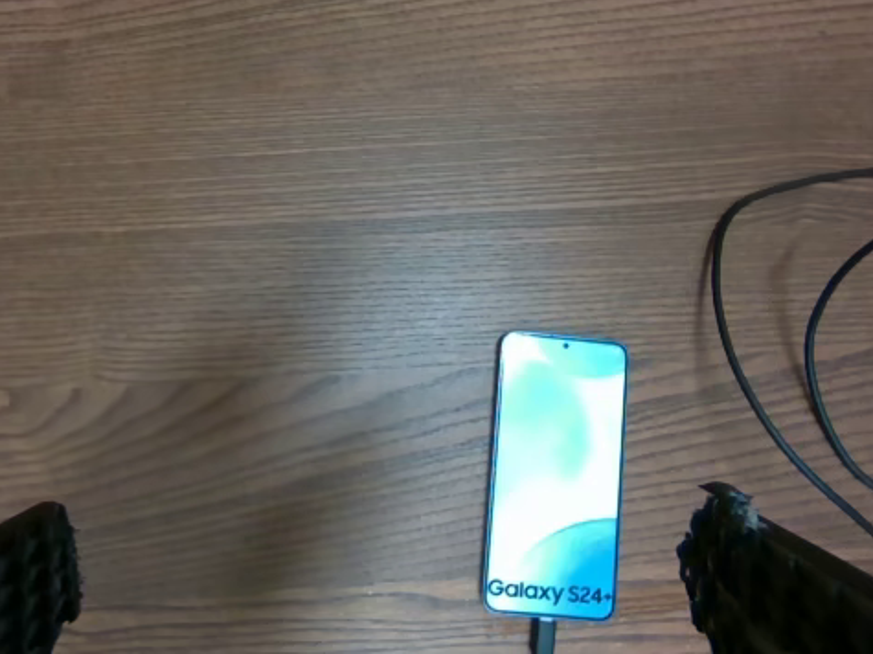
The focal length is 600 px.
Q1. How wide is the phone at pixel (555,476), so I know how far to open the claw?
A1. ~7.5 cm

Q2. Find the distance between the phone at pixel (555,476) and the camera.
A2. ~34.0 cm

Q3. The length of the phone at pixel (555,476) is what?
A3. ~15.8 cm

